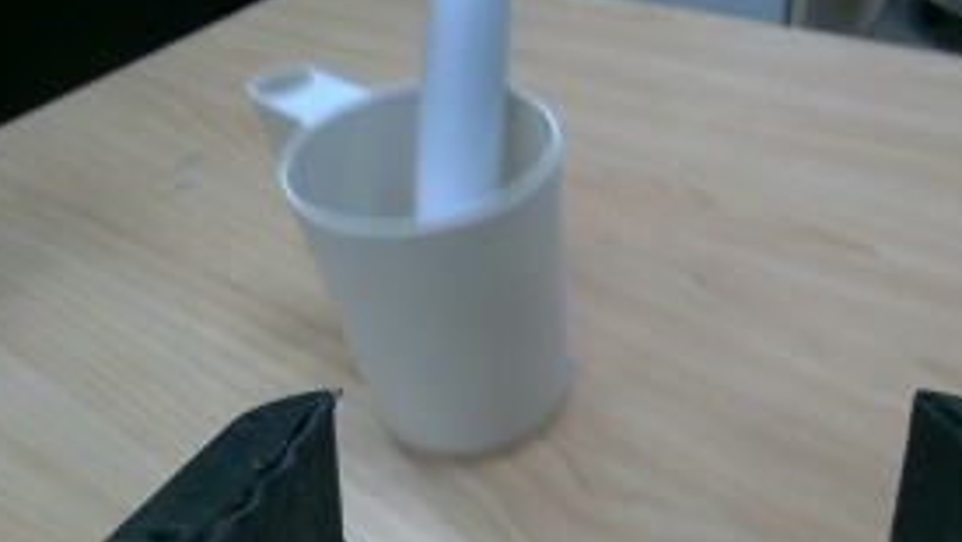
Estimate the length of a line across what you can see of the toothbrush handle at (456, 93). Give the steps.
Actual size ~ 2.3 cm
Edge pixels: (422, 93), (506, 95)
Size in the image = sqrt((506 - 422)**2 + (95 - 93)**2) = 84 px
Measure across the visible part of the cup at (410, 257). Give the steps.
Actual size ~ 11.3 cm
Edge pixels: (404, 84), (417, 448)
Size in the image = sqrt((417 - 404)**2 + (448 - 84)**2) = 364 px
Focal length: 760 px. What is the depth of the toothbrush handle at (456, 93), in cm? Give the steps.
Depth = focal length * actual size / size in the image = 760 * 2.3 / 84 = 20.8 cm
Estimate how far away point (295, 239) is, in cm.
35.0
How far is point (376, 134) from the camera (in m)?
0.23
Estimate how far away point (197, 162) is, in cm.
40.7
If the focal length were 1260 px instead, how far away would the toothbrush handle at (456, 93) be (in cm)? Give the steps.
Depth = focal length * actual size / size in the image = 1260 * 2.3 / 84 = 34.5 cm
